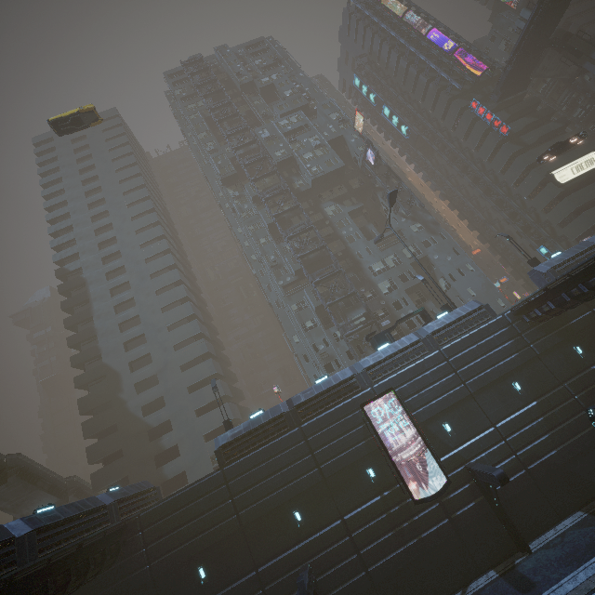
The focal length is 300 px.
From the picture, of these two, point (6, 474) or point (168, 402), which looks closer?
point (6, 474)

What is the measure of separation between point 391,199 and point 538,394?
1955 centimetres

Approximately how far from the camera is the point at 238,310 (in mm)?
75938

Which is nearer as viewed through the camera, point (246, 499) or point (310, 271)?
point (246, 499)

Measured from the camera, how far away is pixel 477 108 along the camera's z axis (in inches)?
1940

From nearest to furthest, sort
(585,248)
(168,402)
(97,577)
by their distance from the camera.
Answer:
(97,577) < (585,248) < (168,402)

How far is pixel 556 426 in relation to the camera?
2025 cm

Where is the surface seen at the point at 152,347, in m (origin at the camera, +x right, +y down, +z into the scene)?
(-19.06, 6.56, 39.22)

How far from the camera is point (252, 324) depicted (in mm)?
74375

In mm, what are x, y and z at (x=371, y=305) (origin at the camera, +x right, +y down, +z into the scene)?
(9829, 1051, 39562)

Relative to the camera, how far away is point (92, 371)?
126 ft

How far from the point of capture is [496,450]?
64.7 feet

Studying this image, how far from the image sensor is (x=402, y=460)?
20.1 metres

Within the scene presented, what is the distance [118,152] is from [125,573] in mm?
61233

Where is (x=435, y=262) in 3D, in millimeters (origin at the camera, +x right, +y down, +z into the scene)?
(19230, -4856, 41438)

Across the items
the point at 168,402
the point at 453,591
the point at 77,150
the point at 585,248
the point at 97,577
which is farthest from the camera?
the point at 77,150

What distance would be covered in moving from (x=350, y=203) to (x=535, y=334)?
103 feet

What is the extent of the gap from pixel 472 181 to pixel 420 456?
52.8 metres

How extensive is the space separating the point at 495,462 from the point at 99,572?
24762 millimetres

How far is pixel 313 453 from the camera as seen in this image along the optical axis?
20469mm

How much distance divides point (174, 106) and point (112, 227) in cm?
3354

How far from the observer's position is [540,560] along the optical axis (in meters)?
16.2

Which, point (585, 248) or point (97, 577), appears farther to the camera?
point (585, 248)
